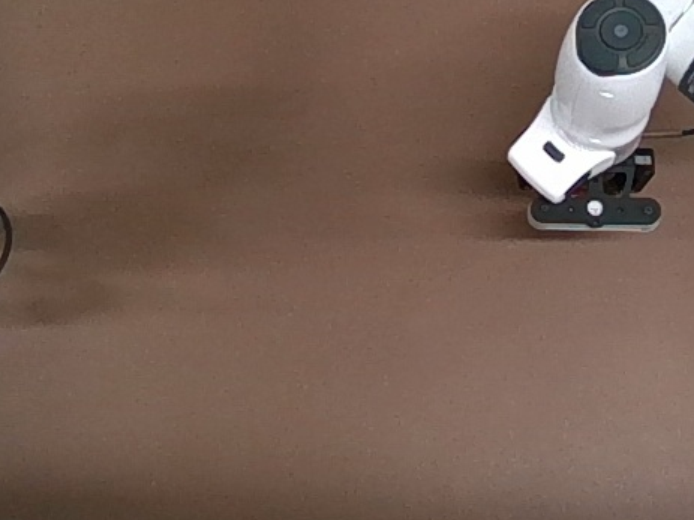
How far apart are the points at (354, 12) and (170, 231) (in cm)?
33.2
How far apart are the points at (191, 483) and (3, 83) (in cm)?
51.2
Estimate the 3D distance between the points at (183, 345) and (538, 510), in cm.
40.9
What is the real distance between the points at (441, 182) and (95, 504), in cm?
48.9
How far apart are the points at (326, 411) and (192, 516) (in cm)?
16.6
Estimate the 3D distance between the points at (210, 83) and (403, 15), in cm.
24.0
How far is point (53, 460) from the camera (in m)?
1.001
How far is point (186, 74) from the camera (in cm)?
114.2
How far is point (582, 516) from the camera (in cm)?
98.8
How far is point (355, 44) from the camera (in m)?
1.155
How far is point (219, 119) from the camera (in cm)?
112.6
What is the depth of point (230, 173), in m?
1.105
